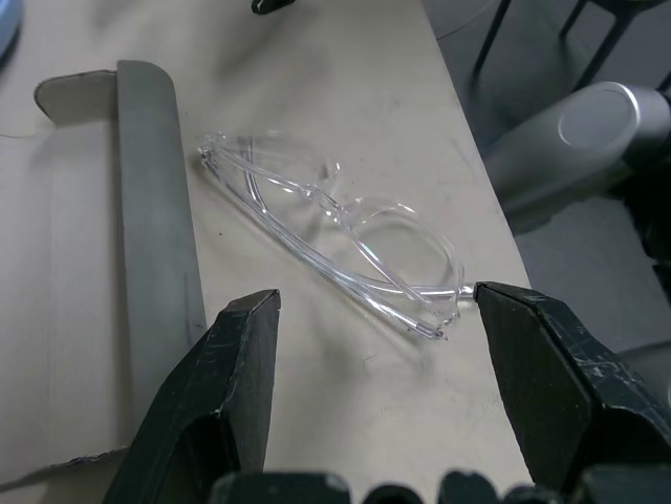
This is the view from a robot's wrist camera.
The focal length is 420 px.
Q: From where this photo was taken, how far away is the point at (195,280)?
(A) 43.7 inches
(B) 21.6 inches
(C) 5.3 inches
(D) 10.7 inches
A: (C) 5.3 inches
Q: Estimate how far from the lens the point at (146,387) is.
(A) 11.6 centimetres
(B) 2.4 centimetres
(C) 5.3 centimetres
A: (A) 11.6 centimetres
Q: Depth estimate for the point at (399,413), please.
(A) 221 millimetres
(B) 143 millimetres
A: (B) 143 millimetres
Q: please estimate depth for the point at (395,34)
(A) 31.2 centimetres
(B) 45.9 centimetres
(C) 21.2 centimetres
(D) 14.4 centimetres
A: (C) 21.2 centimetres
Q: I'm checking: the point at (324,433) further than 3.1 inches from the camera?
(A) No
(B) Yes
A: (B) Yes
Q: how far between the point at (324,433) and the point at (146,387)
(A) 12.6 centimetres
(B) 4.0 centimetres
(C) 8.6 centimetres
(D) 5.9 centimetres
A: (D) 5.9 centimetres
